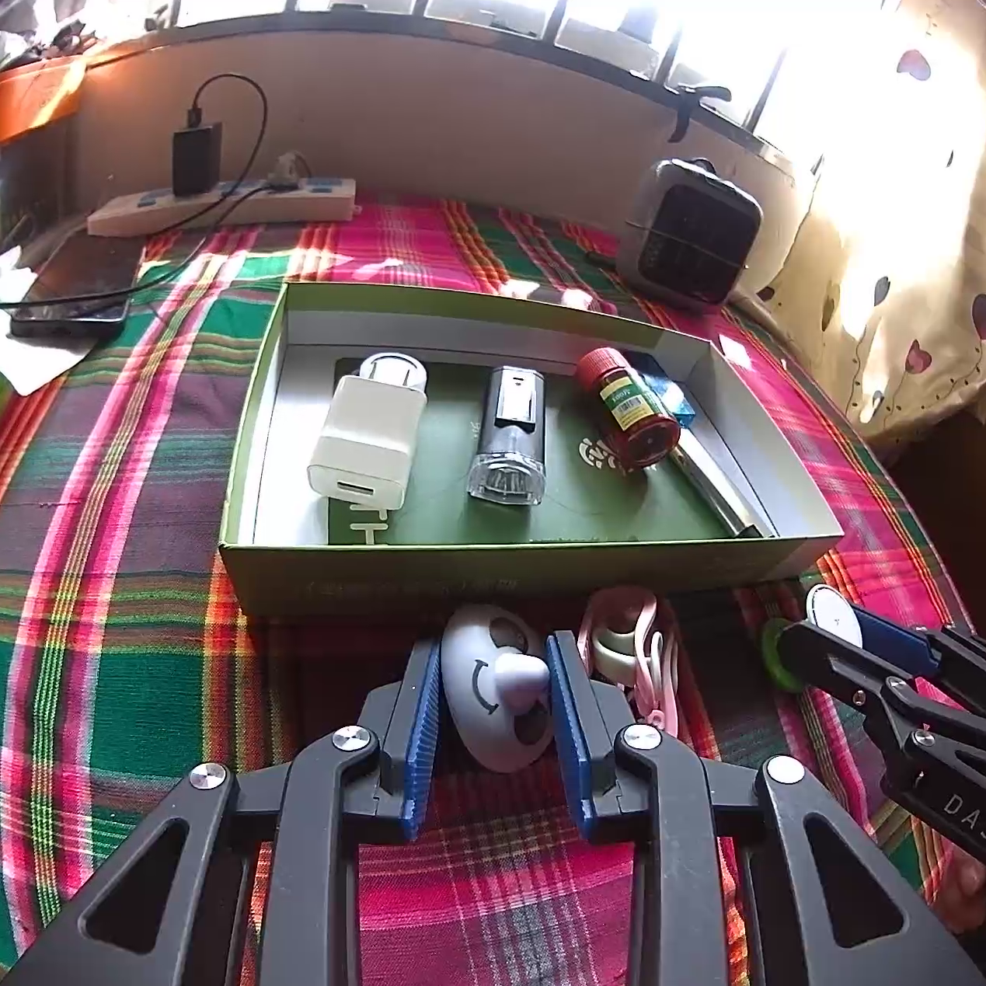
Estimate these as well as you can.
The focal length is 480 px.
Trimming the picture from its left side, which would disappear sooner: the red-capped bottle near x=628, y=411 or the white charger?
the white charger
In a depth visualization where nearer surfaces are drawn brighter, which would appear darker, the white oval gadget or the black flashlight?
the black flashlight
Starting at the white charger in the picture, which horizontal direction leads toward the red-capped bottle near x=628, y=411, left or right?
right
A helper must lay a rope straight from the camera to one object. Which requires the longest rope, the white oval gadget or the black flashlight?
the black flashlight
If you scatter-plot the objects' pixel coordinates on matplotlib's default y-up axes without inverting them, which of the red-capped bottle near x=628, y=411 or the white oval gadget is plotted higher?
the white oval gadget
